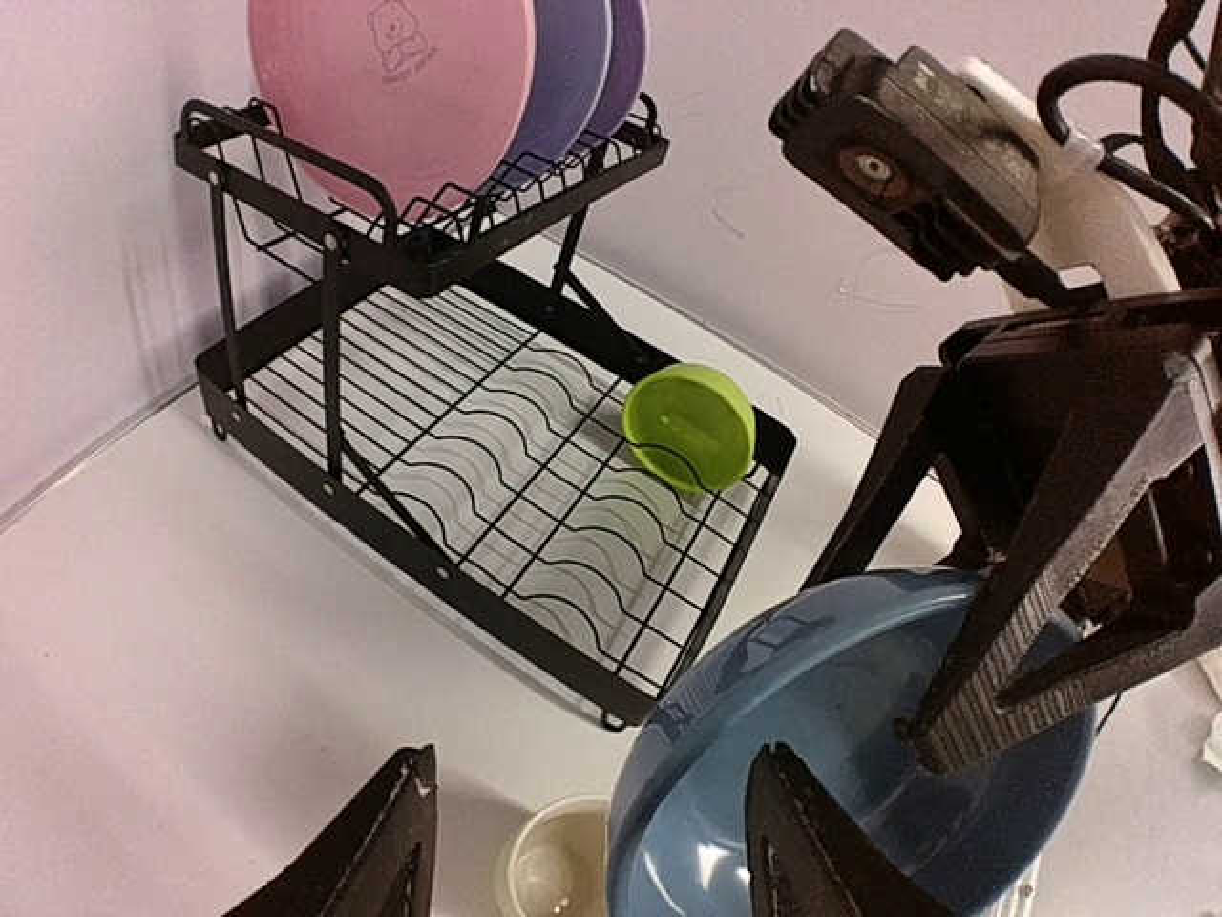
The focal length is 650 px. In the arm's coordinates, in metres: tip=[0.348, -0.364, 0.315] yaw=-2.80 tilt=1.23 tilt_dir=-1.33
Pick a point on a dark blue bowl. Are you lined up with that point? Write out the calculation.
Dark blue bowl: at (816, 644)
Where the gripper would land if lowered vertically: (447, 900)
Gap right in the picture ≈ 0.029 m
Gap up in the picture ≈ 0.017 m
Picture right, in the arm's axes = (cos(yaw), sin(yaw)) = (cos(-2.80), sin(-2.80)) = (-0.942, -0.335)
Picture up, in the arm's axes = (-sin(yaw), cos(yaw)) = (0.335, -0.942)
Move = gap right × picture right + gap up × picture up = 0.029 × (-0.942, -0.335) + 0.017 × (0.335, -0.942) = (-0.022, -0.026) m
New position = tip + move = (0.348, -0.364) + (-0.022, -0.026) = (0.326, -0.390) m
Length of the move = √((-0.022)² + (-0.026)²) = 0.034 m
Lined up (within 0.02 m)? 0.034 ≥ 0.02, so no
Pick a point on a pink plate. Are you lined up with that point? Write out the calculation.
Pink plate: at (409, 90)
Where the gripper would land if lowered vertically: (447, 900)
Gap right in the picture ≈ -0.097 m
Gap up in the picture ≈ 0.299 m
Picture right, in the arm's axes = (cos(yaw), sin(yaw)) = (cos(-2.80), sin(-2.80)) = (-0.942, -0.335)
Picture up, in the arm's axes = (-sin(yaw), cos(yaw)) = (0.335, -0.942)
Move = gap right × picture right + gap up × picture up = -0.097 × (-0.942, -0.335) + 0.299 × (0.335, -0.942) = (0.192, -0.249) m
New position = tip + move = (0.348, -0.364) + (0.192, -0.249) = (0.540, -0.613) m
Length of the move = √(0.192² + (-0.249)²) = 0.314 m
Lined up (within 0.02 m)? 0.314 ≥ 0.02, so no
